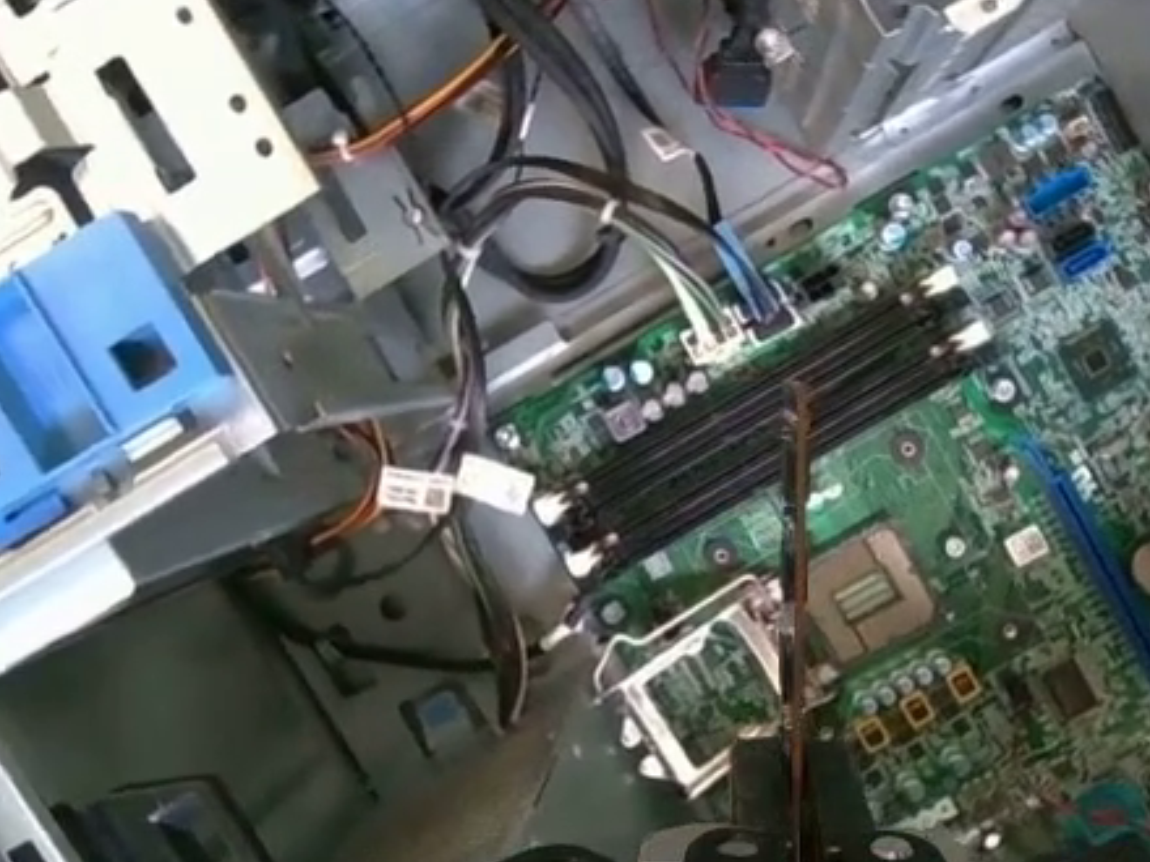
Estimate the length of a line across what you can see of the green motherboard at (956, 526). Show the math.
True size ≈ 24.0 cm
Endpoints: (795, 250), (1135, 830)
Apparent size = √((1135 − 795)² + (830 − 250)²) = 672 px
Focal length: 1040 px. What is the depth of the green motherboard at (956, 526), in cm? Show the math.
Distance = focal length × true size / apparent size = 1040 × 24.0 / 672 = 37.1 cm
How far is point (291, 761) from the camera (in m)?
0.34
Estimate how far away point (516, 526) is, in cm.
36.7
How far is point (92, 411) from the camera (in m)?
0.21
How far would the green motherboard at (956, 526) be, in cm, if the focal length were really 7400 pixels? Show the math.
Distance = focal length × true size / apparent size = 7400 × 24.0 / 672 = 264.3 cm
